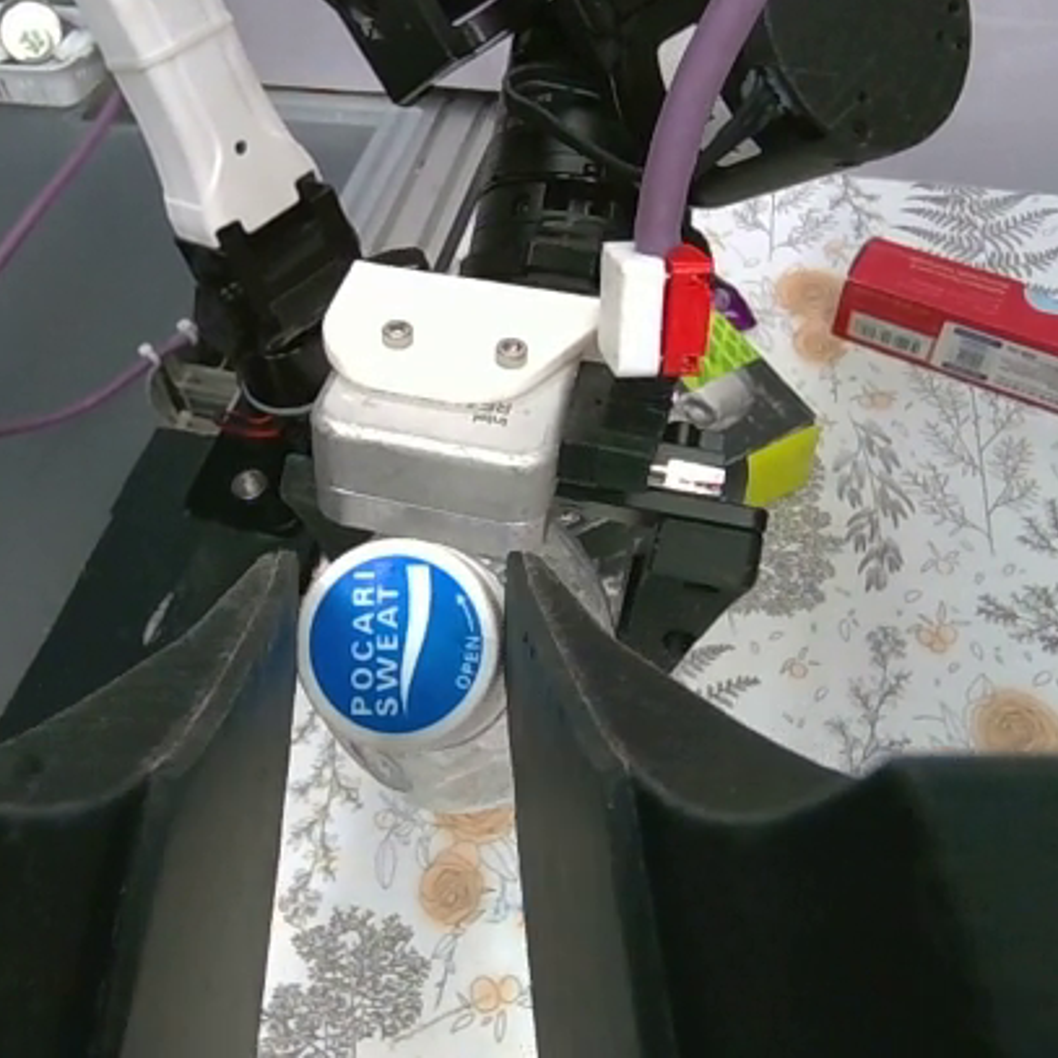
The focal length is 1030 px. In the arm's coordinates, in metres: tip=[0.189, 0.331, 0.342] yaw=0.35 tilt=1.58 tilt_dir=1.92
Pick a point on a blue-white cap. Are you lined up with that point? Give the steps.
Blue-white cap: at (399, 622)
Where the gripper would land, going straight down: (404, 576)
Gap right in the picture ≈ 0.000 m
Gap up in the picture ≈ -0.011 m
Picture right, in the arm's axes = (cos(yaw), sin(yaw)) = (cos(0.35), sin(0.35)) = (0.939, 0.343)
Picture up, in the arm's axes = (-sin(yaw), cos(yaw)) = (-0.343, 0.939)
Move = gap right × picture right + gap up × picture up = 0.000 × (0.939, 0.343) + (-0.011) × (-0.343, 0.939) = (0.004, -0.010) m
Target = tip + move = (0.189, 0.331) + (0.004, -0.010) = (0.193, 0.321) m
Length of the move = √(0.004² + (-0.010)²) = 0.011 m
Lined up (within 0.02 m)? 0.011 < 0.02, so yes
